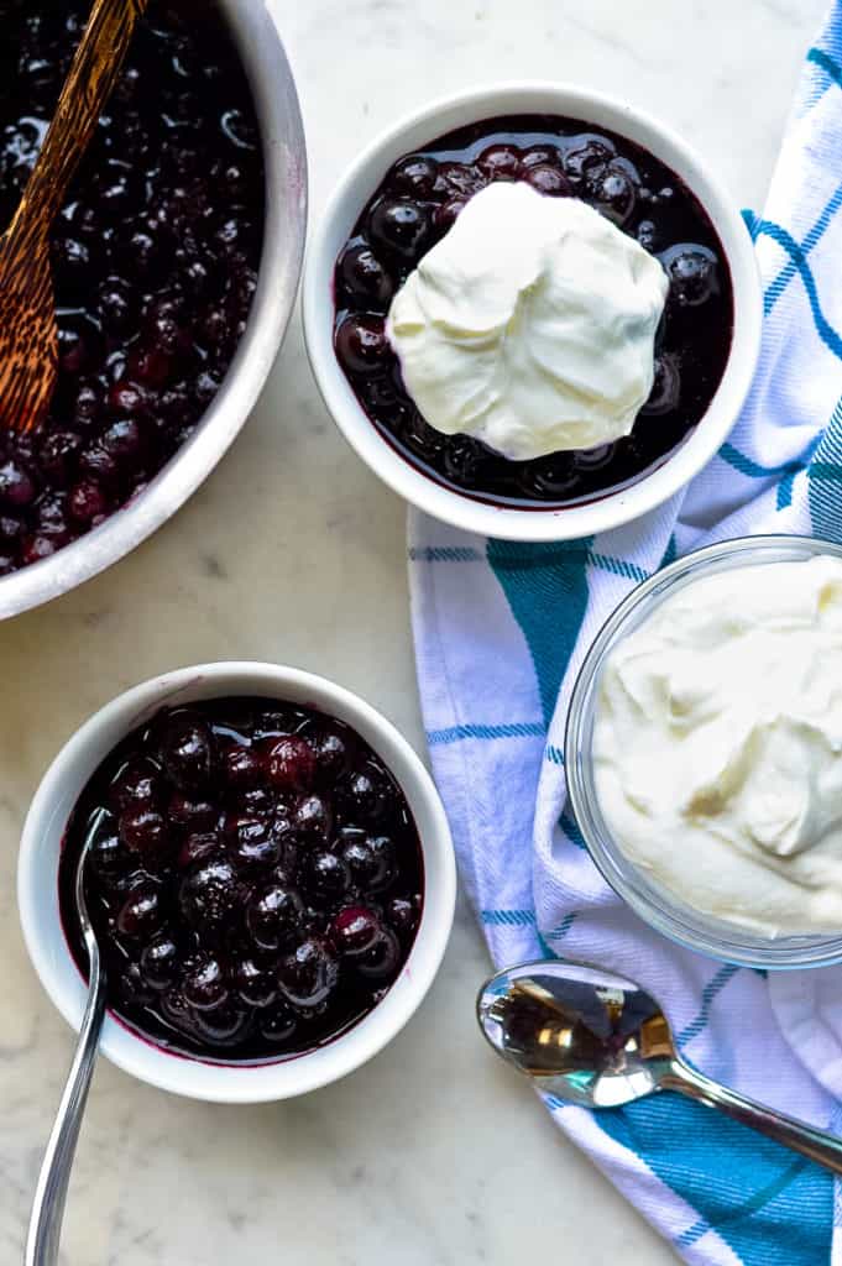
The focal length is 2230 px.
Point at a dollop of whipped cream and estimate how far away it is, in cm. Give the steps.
Pixel: (531, 325)
Endpoints: (402, 366), (668, 282)
Size in the image = √((668 − 402)² + (366 − 282)²) = 279 px
True size ≈ 5.9 cm
Depth = focal length × true size / size in the image = 2230 × 5.9 / 279 = 47.2 cm
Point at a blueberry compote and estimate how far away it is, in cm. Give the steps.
Pixel: (555, 176)
Endpoints: (350, 241), (726, 355)
Size in the image = √((726 − 350)² + (355 − 241)²) = 393 px
True size ≈ 8.5 cm
Depth = focal length × true size / size in the image = 2230 × 8.5 / 393 = 48.2 cm
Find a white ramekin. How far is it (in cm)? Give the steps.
Pixel: (367, 432)
Endpoints: (435, 105), (626, 519)
Size in the image = √((626 − 435)² + (519 − 105)²) = 456 px
True size ≈ 9.8 cm
Depth = focal length × true size / size in the image = 2230 × 9.8 / 456 = 47.9 cm
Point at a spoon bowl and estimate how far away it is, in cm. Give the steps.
Pixel: (579, 1034)
Endpoints: (480, 995), (668, 1066)
Size in the image = √((668 − 480)² + (1066 − 995)²) = 201 px
True size ≈ 4.5 cm
Depth = focal length × true size / size in the image = 2230 × 4.5 / 201 = 49.9 cm
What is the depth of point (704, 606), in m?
0.483
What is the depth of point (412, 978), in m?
0.481
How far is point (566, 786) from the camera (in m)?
0.501
